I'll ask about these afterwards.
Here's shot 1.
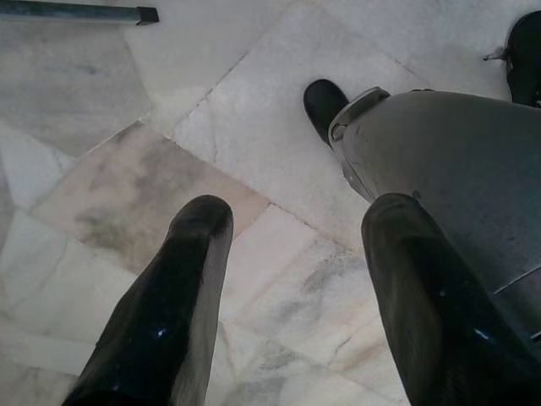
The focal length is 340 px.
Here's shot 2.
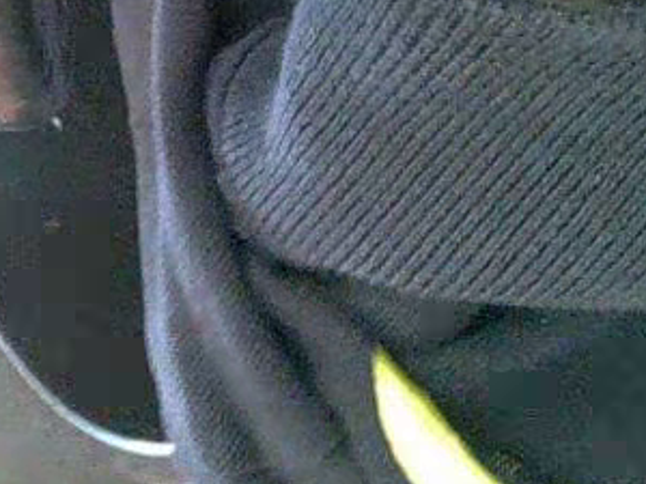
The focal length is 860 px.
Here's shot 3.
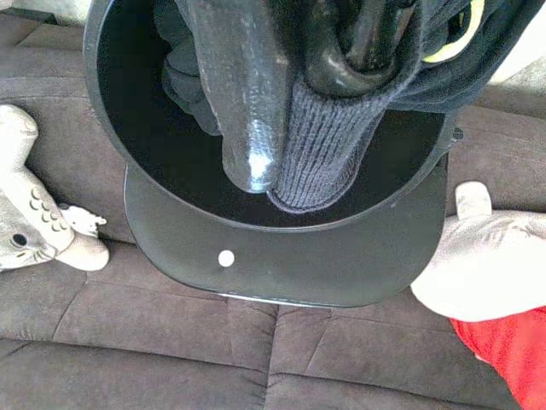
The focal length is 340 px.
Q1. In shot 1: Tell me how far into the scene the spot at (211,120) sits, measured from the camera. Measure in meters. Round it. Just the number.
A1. 0.58

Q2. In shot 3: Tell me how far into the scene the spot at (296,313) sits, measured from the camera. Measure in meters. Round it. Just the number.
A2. 0.89

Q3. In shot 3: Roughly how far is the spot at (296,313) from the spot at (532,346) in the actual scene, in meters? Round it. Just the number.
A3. 0.53

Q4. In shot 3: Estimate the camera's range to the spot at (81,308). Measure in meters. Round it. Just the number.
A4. 0.86

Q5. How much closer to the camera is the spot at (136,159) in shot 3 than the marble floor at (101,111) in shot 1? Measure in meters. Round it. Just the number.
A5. 0.23

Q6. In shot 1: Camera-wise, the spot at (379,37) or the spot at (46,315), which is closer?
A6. spot at (379,37)

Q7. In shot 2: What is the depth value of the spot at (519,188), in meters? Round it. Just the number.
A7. 0.07

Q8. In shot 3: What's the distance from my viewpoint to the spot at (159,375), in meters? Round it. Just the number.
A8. 0.84

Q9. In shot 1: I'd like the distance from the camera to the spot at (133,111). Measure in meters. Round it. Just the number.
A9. 0.57

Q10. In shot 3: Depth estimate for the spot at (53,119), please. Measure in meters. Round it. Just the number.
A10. 0.62

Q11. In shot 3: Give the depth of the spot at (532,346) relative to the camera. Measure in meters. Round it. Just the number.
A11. 0.73

